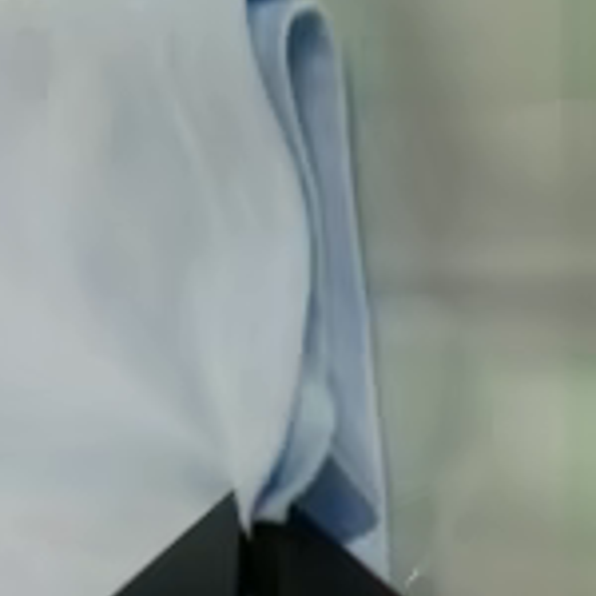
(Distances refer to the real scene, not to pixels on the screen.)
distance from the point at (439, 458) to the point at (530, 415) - 2.3 cm
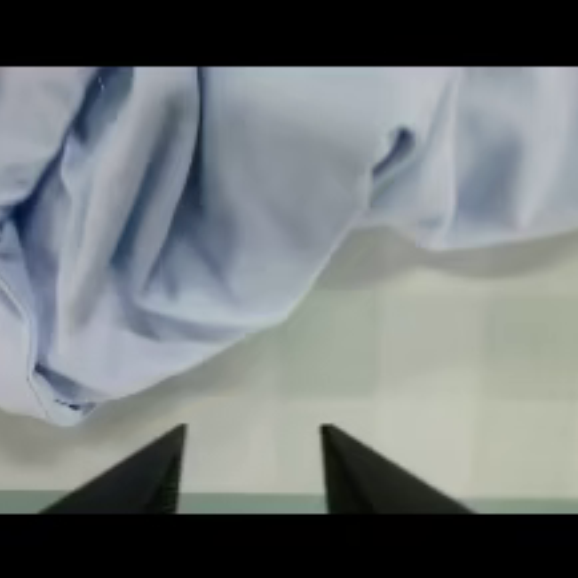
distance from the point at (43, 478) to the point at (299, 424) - 11.3 cm
